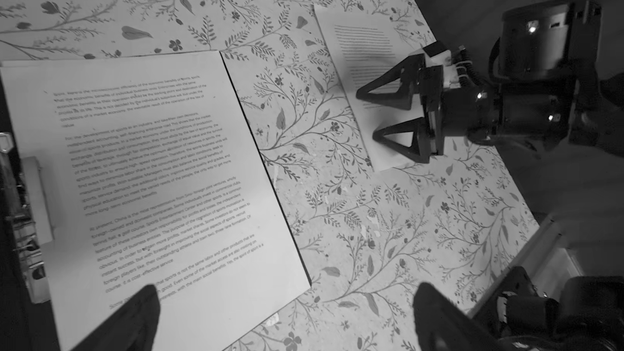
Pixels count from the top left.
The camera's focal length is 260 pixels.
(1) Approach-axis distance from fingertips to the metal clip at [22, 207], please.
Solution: About 11.0 centimeters, forward only.
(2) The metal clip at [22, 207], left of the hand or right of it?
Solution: Going by the photo, left.
